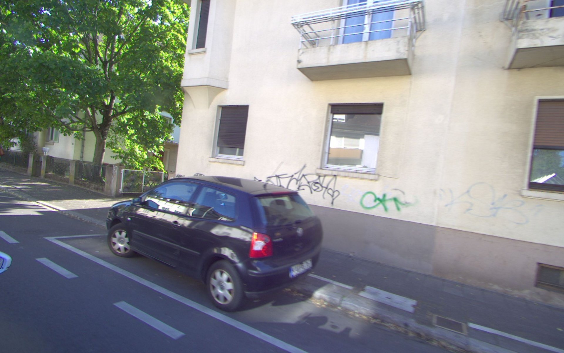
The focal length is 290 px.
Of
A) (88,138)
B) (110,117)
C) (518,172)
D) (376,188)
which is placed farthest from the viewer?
(88,138)

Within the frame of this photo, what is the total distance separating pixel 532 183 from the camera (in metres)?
5.14

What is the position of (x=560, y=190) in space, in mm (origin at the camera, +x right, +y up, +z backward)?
(4725, -106, -4935)

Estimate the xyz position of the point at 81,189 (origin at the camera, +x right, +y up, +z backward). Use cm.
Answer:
(-843, -19, -1212)

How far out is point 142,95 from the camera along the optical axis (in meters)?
8.86

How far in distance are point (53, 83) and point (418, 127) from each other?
983 centimetres

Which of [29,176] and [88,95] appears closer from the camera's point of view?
[88,95]

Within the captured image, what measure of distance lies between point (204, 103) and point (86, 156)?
41.6 ft

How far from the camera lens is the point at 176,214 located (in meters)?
3.97

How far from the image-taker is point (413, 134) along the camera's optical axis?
5.95 m

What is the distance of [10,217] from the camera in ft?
21.5

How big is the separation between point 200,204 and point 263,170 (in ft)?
12.7

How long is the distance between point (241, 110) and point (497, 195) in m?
6.40

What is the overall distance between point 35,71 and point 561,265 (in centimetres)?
1267

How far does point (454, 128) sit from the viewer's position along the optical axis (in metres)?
5.59

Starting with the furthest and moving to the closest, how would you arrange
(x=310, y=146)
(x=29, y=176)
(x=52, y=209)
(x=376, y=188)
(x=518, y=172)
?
(x=29, y=176)
(x=52, y=209)
(x=310, y=146)
(x=376, y=188)
(x=518, y=172)

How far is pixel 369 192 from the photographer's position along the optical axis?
20.9 ft

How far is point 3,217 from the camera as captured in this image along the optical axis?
648 cm

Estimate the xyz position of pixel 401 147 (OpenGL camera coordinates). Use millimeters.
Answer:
(2466, 735, -6065)

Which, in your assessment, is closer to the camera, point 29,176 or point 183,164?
point 183,164

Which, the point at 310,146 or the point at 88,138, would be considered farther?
the point at 88,138

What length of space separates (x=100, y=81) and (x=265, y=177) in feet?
20.4

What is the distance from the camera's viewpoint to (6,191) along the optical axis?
9.93 meters
